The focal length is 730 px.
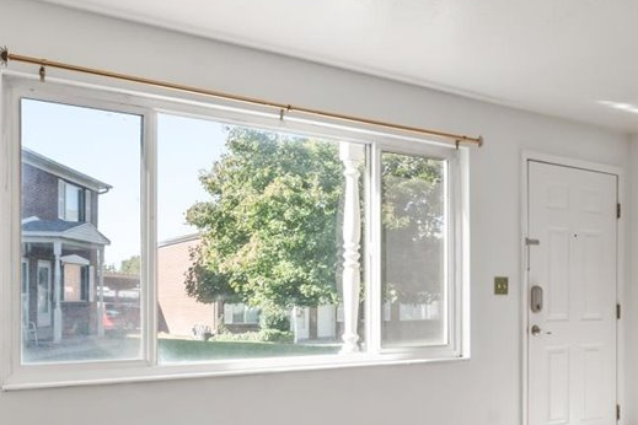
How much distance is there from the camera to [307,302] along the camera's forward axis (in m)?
4.05

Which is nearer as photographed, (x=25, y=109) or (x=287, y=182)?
(x=25, y=109)

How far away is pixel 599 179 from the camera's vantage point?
16.9 ft

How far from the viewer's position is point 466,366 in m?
4.42

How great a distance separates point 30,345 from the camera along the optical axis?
10.9 ft

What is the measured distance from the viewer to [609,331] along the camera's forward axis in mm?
5114

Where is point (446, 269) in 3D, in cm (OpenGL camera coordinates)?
(81, -36, -451)

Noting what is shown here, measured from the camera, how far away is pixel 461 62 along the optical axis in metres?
3.93

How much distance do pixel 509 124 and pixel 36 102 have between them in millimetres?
2783

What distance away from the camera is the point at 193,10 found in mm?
3442

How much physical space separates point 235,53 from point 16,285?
150 cm

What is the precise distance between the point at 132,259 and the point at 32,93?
2.69 ft

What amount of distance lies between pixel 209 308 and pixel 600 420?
3.05 meters

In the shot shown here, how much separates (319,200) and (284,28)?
974 millimetres

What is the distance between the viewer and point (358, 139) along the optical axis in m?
4.26

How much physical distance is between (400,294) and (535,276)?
1075mm

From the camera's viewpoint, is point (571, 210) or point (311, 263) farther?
point (571, 210)

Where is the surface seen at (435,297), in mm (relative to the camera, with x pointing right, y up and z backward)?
(736, -534, -4472)

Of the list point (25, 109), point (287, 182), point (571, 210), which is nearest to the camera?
point (25, 109)

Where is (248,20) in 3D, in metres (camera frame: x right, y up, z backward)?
(-0.29, 0.86, -3.52)

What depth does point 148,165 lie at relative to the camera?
366cm

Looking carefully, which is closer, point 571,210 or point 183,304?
point 183,304

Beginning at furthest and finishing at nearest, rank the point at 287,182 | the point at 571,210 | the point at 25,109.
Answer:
the point at 571,210 > the point at 287,182 > the point at 25,109
